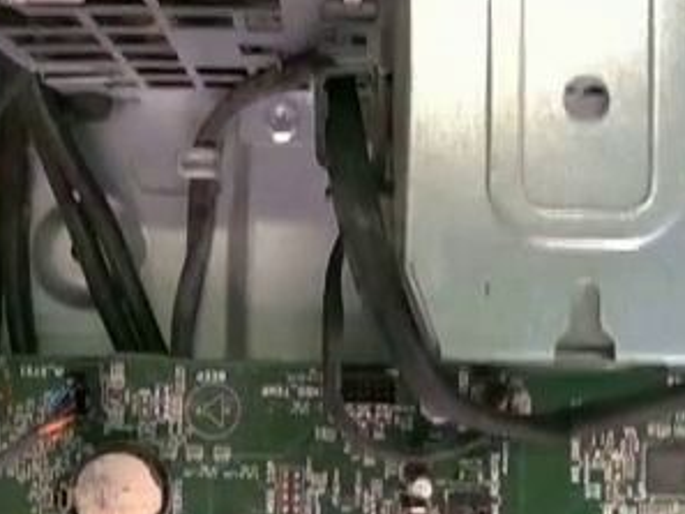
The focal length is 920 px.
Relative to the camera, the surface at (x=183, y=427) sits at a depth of 0.206 m.
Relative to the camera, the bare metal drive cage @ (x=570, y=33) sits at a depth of 0.128 m.
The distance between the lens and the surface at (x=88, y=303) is 0.220 m.
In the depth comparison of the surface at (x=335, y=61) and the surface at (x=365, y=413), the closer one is the surface at (x=335, y=61).
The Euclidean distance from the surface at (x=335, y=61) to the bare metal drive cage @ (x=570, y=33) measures 0.048 m.
